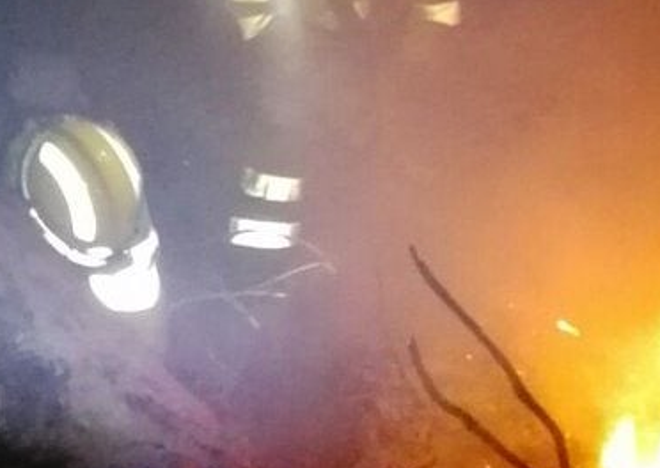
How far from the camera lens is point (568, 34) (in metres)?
5.68

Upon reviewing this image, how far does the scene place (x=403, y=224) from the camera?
521 cm

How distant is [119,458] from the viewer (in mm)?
2873

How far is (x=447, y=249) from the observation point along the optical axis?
5.03 meters

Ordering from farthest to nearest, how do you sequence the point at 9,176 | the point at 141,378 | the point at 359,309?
the point at 359,309, the point at 9,176, the point at 141,378

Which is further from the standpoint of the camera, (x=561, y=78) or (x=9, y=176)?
(x=561, y=78)

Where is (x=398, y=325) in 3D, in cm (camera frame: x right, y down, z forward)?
(27, 36, 477)

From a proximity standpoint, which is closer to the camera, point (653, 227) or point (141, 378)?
point (141, 378)

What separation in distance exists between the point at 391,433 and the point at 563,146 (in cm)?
168

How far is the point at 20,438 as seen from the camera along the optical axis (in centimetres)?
291

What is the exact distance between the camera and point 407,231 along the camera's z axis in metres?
5.18

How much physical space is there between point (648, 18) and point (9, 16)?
304 cm

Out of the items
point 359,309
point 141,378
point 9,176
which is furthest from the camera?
point 359,309

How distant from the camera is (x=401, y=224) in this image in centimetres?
521

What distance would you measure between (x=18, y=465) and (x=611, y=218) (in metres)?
2.79

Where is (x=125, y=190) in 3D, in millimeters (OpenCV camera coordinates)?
(-708, -151, 4267)

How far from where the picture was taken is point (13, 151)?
4085 mm

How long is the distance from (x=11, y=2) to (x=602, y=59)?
9.26 ft

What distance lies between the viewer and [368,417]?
4359mm

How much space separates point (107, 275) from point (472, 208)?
1.59 meters

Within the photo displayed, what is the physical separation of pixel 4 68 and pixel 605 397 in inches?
131

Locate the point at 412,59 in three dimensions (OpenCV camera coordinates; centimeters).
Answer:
(36, -76, 532)
